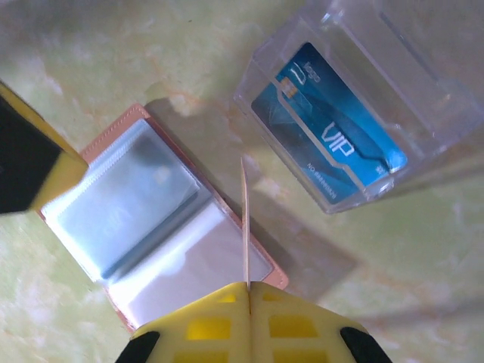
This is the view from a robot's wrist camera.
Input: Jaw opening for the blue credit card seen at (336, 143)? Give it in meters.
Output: approx. 0.053 m
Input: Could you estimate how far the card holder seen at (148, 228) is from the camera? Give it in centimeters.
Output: approx. 19.1 cm
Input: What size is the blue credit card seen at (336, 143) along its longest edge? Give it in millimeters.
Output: approx. 82 mm
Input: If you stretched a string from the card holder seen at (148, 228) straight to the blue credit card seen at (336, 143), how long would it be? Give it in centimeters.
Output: approx. 12.9 cm
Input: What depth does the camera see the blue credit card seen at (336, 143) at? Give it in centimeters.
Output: approx. 17.0 cm
